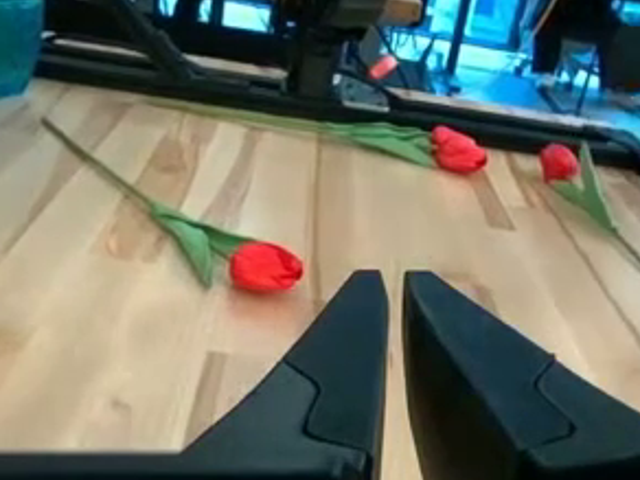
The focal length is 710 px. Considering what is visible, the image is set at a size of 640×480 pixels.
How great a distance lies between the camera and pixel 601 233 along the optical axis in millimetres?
590

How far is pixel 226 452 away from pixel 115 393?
300 millimetres

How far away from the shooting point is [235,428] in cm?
6.3

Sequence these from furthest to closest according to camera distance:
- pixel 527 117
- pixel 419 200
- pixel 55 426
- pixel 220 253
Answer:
pixel 527 117 → pixel 419 200 → pixel 220 253 → pixel 55 426

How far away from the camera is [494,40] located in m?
3.534

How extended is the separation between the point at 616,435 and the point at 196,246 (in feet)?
1.375

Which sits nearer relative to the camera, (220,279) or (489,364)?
(489,364)

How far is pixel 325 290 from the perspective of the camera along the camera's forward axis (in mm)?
447

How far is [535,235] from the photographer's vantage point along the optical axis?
566mm

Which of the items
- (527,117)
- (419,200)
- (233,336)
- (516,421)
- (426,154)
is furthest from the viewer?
(527,117)

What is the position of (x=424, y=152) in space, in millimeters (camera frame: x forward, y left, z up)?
(696, -102, 87)

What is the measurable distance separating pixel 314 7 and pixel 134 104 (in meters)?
0.203

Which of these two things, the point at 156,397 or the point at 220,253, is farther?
the point at 220,253

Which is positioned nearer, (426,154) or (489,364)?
(489,364)

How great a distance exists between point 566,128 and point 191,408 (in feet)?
1.983

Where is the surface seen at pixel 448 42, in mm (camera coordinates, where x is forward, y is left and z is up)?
(3565, -654, 1005)

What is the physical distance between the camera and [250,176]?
0.593 metres

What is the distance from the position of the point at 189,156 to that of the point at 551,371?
55.8 centimetres

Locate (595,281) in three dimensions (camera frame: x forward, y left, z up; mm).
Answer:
(510, -198, -30)

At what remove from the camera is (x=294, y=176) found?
1.989 feet

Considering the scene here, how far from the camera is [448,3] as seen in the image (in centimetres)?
349.2

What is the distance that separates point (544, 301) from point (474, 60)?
329.6cm

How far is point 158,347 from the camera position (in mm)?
375
